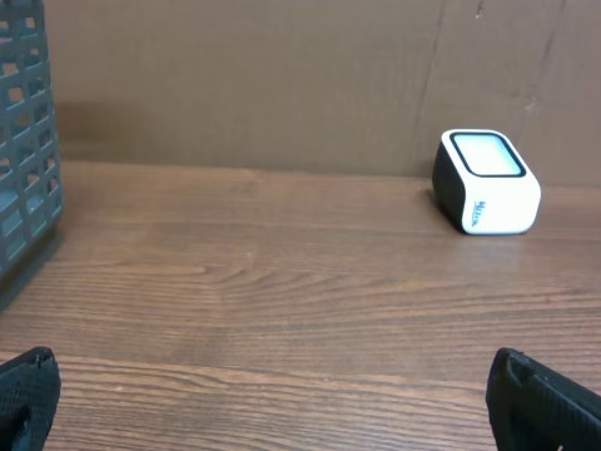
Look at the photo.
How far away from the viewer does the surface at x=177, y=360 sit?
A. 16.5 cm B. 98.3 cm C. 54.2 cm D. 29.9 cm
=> D
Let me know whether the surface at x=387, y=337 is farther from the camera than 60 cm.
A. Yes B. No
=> B
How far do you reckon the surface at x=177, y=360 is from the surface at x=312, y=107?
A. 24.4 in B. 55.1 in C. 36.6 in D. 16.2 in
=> D
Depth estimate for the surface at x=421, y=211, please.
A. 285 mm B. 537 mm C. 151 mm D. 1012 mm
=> B
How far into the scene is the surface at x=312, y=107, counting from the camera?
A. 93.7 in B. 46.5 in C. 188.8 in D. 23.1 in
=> D
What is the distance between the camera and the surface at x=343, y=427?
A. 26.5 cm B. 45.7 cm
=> A
